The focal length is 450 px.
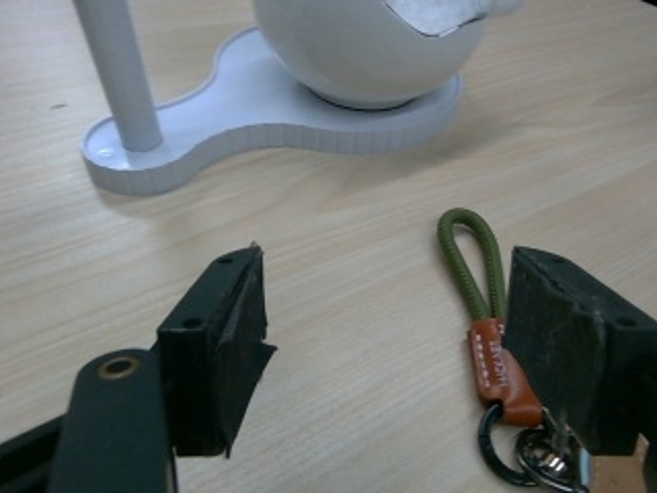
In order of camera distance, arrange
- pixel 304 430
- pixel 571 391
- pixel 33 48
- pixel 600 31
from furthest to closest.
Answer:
1. pixel 600 31
2. pixel 33 48
3. pixel 304 430
4. pixel 571 391

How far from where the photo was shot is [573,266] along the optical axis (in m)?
0.089

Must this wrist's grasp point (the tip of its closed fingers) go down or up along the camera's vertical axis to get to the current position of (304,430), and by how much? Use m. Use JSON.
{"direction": "down", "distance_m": 0.053}

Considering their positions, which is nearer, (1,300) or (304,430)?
(304,430)

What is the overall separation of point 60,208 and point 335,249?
0.425 feet

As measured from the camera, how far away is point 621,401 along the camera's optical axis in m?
0.068

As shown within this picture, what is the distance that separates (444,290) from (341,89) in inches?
4.89

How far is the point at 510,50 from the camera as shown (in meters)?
0.375

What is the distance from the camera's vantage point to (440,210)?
22.7 cm

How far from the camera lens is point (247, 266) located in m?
0.093

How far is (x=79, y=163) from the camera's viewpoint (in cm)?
23.6

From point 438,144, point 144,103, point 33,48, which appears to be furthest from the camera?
point 33,48

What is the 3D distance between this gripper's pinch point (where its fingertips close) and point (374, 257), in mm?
90

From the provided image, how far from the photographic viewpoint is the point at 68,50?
0.323 m

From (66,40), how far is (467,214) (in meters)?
0.317

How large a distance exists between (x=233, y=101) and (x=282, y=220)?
0.092 metres

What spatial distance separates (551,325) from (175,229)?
0.558ft

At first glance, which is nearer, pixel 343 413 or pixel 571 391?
pixel 571 391

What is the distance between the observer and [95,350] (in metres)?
0.164

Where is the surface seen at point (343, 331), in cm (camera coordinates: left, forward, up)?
(-0.6, 17.5, -3.3)

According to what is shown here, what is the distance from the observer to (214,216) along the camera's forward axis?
0.705 ft

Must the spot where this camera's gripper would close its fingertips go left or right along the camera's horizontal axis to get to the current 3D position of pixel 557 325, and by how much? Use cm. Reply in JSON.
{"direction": "right", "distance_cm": 2.7}

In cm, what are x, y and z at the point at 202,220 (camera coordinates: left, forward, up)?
(5.9, 21.2, 1.2)

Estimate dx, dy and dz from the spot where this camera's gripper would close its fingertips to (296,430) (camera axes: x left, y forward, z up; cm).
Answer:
(2.6, 3.5, -5.3)

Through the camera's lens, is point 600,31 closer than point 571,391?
No

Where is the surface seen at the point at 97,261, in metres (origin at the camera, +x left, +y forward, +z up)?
(0.097, 0.192, -0.006)

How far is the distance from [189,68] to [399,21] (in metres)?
0.172
